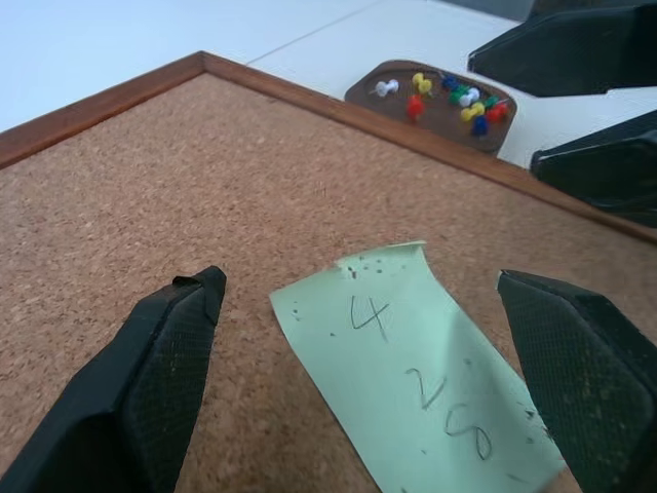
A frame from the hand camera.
Which one is more distant from the lens: the green note at pixel (420, 359) or the brown tray at pixel (353, 95)?
Answer:
the brown tray
Does the spot at pixel (640, 190) lie farther from the camera than the spot at pixel (389, 91)? (Y/N)
Answer:
N
Quick one: the spot at pixel (445, 197) nearer the lens than the spot at pixel (192, 258)? (Y/N)
Answer:
N
Find the depth of the spot at pixel (613, 194). In metres, please. Roughly is fine.
Answer:
0.08 m
